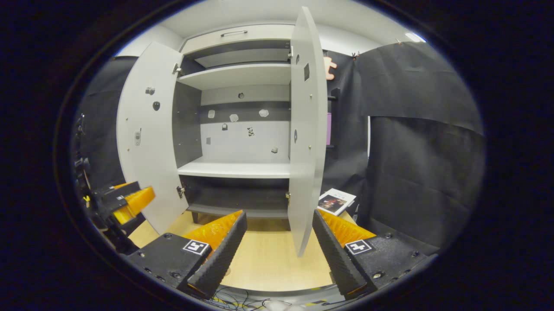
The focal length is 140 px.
Say how much deeper the spot at pixel (271,204) sits than the spot at pixel (199,75).
About 20.7 cm.
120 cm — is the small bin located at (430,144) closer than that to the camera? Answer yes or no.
Small bin not found.
How far apart are the spot at pixel (272,255) and the spot at pixel (338,151) in real space, point to point?
About 89.2 cm.
Depth estimate for the shelves located at (236,169), please.
About 49.2 cm.
